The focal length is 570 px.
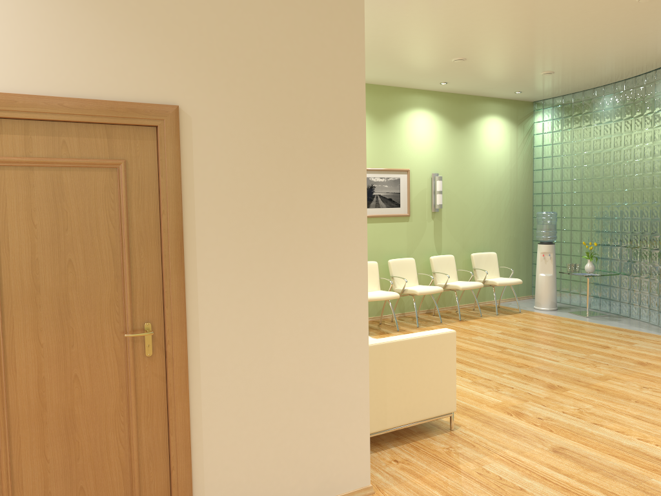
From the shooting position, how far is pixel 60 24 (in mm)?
2363

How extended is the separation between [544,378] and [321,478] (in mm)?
3075

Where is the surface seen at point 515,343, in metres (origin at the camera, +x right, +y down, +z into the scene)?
(2.17, 1.13, 6.73)

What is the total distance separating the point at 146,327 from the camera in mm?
2609

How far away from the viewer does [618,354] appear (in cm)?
620

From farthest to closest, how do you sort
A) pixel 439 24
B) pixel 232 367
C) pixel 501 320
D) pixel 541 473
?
pixel 501 320, pixel 439 24, pixel 541 473, pixel 232 367

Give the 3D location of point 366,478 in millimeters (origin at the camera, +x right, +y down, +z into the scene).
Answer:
(205, 1320, 3275)

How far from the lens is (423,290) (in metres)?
7.76

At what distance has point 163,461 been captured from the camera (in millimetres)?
2687

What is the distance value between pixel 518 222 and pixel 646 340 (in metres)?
3.28

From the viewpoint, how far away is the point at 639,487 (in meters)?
3.31

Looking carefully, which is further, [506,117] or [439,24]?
[506,117]

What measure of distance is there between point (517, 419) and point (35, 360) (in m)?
3.43

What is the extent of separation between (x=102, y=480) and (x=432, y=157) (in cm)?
703

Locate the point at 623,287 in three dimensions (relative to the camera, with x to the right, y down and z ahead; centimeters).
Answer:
(420, 56, 819)

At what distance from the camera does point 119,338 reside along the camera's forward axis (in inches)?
101

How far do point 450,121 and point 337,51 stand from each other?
6.10 metres

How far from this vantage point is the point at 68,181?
242 centimetres

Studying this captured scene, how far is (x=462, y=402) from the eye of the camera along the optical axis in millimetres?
4787

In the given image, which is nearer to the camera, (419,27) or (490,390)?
(490,390)

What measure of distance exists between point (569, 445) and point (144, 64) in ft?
11.6

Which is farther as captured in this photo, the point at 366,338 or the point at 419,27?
the point at 419,27

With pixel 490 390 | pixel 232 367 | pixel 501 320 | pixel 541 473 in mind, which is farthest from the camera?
pixel 501 320
